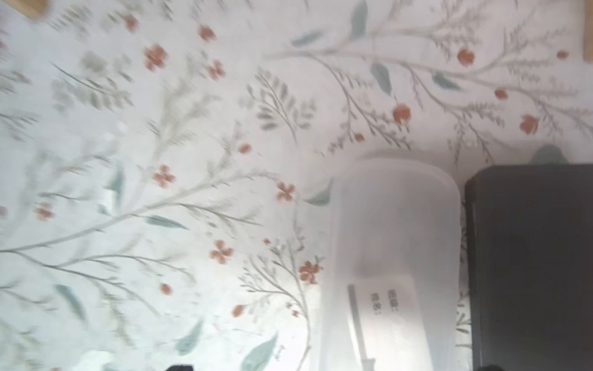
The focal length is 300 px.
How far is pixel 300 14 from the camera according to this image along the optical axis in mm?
217

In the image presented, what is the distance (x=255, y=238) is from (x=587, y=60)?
0.231 metres

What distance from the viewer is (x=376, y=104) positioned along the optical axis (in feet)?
0.639

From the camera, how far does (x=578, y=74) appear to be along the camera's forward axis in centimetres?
17.2

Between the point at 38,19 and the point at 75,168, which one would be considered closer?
the point at 75,168

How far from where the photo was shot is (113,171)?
0.736ft

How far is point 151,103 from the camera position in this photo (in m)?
0.228

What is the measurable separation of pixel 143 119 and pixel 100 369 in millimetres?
156

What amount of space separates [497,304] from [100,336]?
9.57 inches

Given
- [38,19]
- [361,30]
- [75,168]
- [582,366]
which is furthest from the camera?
[38,19]

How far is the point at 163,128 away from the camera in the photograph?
0.730 feet

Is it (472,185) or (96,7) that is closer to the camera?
(472,185)

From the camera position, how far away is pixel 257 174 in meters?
0.203

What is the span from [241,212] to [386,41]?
14.1cm

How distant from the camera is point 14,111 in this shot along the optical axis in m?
0.248

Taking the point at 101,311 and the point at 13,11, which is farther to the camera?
the point at 13,11

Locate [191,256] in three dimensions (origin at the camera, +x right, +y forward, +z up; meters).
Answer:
(-0.067, 0.202, -0.044)

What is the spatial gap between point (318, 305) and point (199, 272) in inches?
3.12

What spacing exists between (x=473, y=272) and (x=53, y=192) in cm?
27.8

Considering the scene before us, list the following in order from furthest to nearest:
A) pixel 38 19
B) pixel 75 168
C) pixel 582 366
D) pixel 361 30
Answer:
pixel 38 19 → pixel 75 168 → pixel 361 30 → pixel 582 366

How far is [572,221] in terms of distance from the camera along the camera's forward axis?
139 mm

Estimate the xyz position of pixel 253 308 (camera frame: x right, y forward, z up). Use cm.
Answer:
(-2.6, 18.8, -7.3)

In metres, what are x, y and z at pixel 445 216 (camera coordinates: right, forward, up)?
(0.092, 0.173, -0.018)
